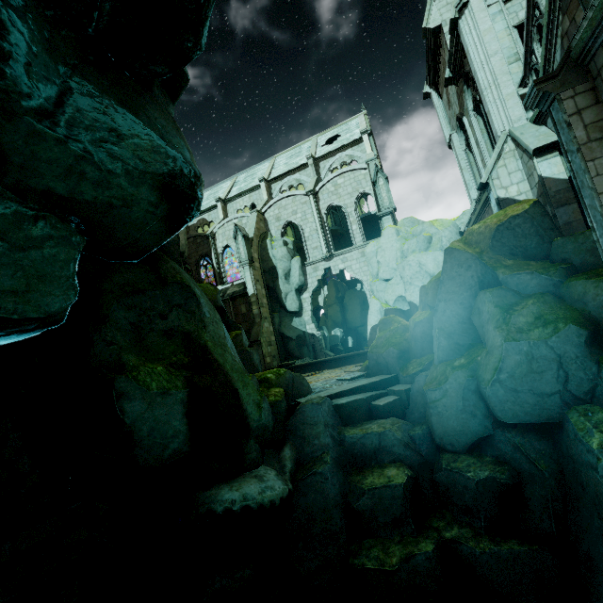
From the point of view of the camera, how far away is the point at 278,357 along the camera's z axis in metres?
25.6

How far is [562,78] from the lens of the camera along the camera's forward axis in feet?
19.1

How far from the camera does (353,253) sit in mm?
26391

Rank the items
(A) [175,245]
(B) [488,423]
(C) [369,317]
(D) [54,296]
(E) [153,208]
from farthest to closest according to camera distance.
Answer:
(C) [369,317]
(A) [175,245]
(B) [488,423]
(E) [153,208]
(D) [54,296]

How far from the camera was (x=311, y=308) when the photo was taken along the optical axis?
2784 cm

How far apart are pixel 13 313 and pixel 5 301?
212mm

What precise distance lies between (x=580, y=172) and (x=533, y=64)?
589 centimetres

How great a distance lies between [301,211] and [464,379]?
24089 mm

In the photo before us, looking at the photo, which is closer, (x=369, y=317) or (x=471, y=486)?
(x=471, y=486)

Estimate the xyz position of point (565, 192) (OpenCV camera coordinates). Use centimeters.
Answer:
(798, -329, 910)

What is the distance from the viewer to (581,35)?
538 centimetres

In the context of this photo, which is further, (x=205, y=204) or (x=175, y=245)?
(x=205, y=204)

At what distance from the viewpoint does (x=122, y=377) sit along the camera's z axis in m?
5.38

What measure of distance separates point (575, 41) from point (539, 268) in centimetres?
451

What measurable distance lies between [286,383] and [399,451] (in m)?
3.97

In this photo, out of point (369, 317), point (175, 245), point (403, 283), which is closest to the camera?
point (175, 245)

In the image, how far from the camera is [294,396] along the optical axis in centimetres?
1074

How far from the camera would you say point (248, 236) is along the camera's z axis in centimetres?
2606

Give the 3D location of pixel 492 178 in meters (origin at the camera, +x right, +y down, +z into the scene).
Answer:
(6.75, -4.35, 10.66)

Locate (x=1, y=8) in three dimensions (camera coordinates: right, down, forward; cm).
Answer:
(-387, -378, 389)

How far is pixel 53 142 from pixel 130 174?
121cm

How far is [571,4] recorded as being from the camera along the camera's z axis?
7156mm

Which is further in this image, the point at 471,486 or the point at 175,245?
the point at 175,245
